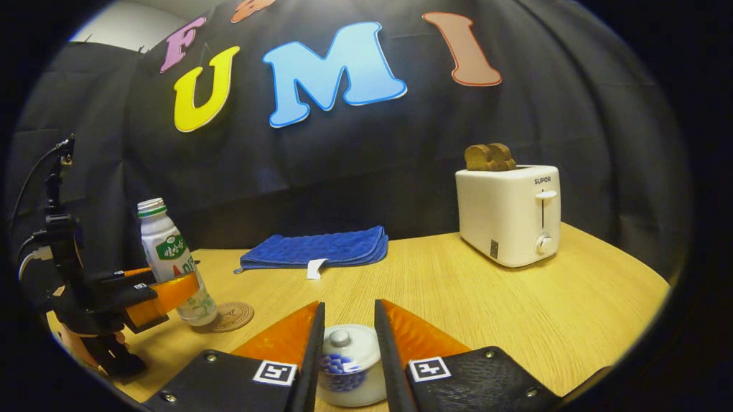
Depth estimate for the folded blue cloth at (317, 248), please. [inches] Round it. Number only. 20
Which one is closer up, the point at (464, 237) or the white toaster at (510, 213)? white toaster at (510, 213)
Find the distance between the point at (424, 329) and the camera. [inches] Round it. Number only. 4
what is distance of the point at (530, 208) to the camera
[inches] Round it. Number only. 10
Would the point at (456, 349) be farther from the viewpoint than the point at (195, 156)? no
